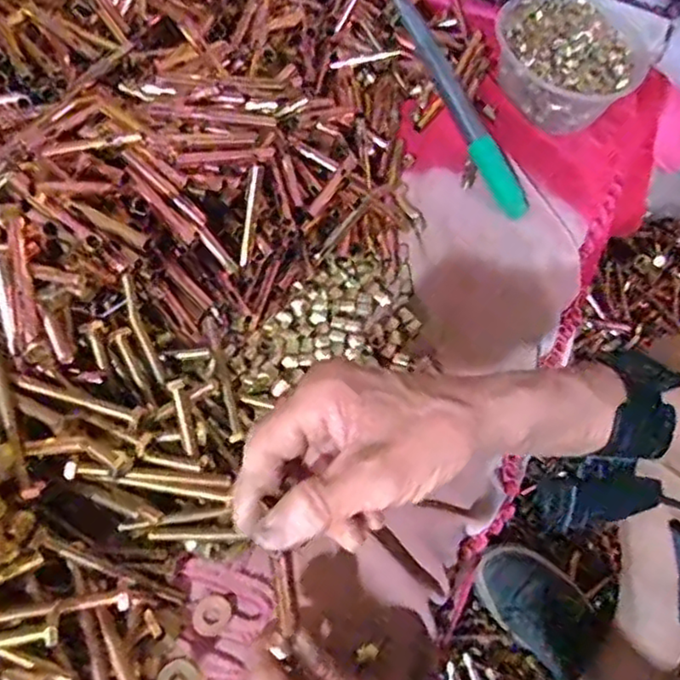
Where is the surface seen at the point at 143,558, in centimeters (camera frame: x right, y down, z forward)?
(-13.0, 14.5, 45.8)

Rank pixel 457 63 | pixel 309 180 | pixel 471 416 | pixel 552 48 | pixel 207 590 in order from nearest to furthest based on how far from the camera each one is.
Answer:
1. pixel 471 416
2. pixel 207 590
3. pixel 309 180
4. pixel 552 48
5. pixel 457 63

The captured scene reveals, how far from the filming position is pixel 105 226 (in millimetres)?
484

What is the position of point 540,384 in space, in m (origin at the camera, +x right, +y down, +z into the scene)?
(0.101, 0.022, 0.331)

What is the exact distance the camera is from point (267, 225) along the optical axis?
0.558m

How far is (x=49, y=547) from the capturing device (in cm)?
42.0

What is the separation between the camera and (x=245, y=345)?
1.777ft

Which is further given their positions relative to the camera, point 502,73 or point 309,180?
point 502,73

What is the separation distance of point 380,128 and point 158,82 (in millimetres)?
250

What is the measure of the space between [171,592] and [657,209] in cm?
110.7

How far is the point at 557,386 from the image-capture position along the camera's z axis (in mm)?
333

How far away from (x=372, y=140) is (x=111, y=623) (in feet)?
1.563

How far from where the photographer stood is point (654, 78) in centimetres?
77.4

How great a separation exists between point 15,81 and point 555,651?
79.8cm

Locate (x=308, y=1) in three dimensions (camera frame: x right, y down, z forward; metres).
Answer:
(-0.033, -0.355, 0.681)

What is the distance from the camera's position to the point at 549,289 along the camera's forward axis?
2.075ft

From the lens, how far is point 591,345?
0.972 metres

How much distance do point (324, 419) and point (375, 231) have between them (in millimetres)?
327

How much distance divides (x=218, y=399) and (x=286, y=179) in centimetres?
19.8

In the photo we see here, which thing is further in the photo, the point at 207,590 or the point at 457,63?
the point at 457,63

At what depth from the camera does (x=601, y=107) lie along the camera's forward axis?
2.114 ft

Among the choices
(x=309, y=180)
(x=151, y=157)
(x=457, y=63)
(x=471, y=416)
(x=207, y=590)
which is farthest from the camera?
(x=457, y=63)

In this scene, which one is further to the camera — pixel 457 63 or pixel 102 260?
pixel 457 63
